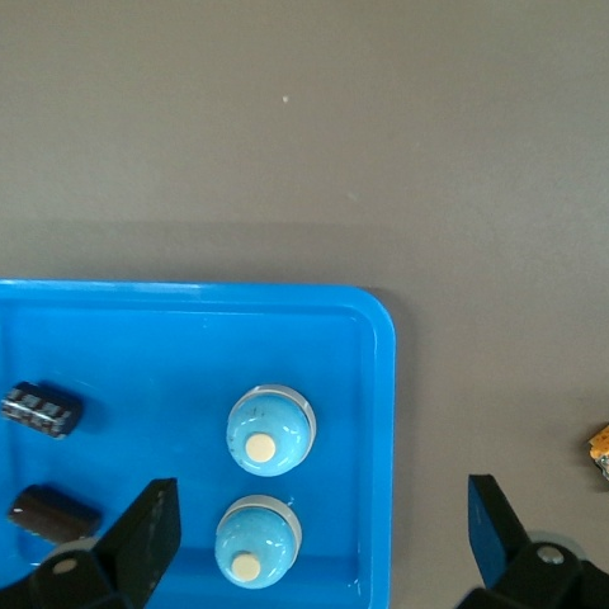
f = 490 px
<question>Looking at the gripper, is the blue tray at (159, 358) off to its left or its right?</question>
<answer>left</answer>
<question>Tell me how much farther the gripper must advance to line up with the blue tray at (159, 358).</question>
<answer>21.0 centimeters</answer>
